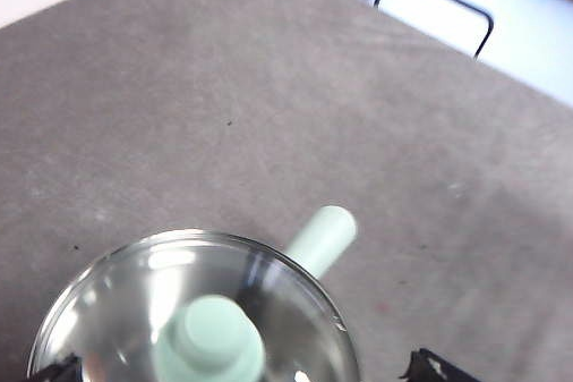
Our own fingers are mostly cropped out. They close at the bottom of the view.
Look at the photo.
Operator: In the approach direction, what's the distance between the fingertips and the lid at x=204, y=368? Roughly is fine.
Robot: 3 in
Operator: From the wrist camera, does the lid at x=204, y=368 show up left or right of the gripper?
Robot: Left
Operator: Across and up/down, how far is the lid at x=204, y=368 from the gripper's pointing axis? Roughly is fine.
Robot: Left by 1 in, down by 2 in
